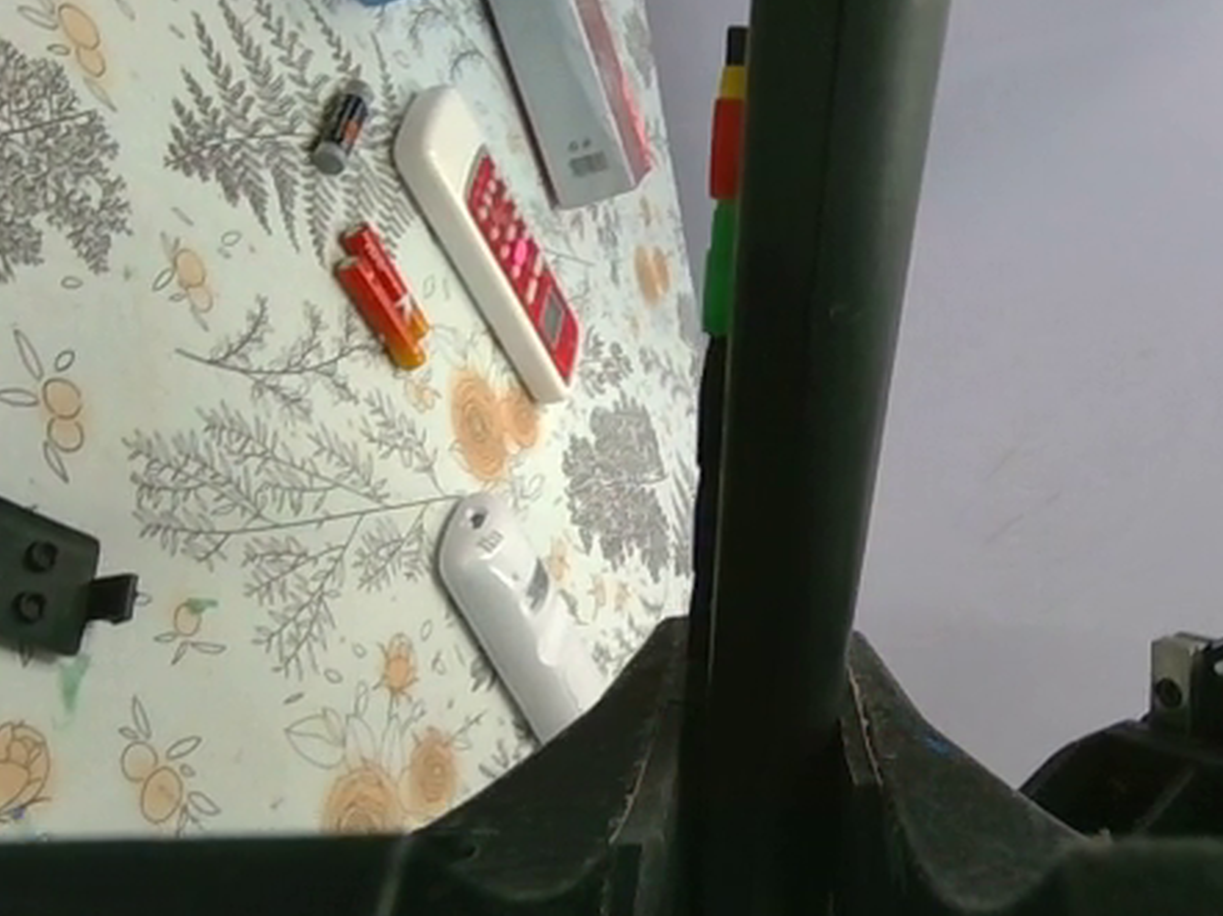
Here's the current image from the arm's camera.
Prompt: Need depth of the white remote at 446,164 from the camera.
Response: Around 40.3 centimetres

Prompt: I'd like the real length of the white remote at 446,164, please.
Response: Around 13.2 centimetres

